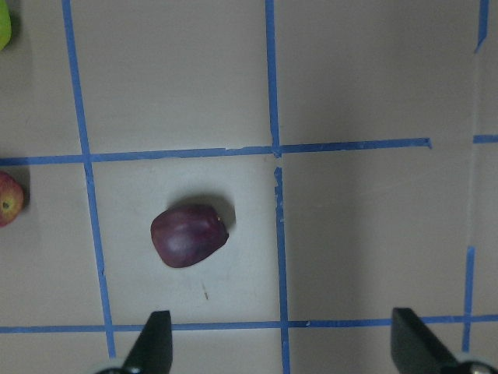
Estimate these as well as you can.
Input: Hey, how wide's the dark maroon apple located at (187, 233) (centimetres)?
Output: roughly 7.8 centimetres
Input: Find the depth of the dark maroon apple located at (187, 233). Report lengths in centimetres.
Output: roughly 39.8 centimetres
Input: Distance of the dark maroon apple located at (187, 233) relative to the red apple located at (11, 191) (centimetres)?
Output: roughly 22.1 centimetres
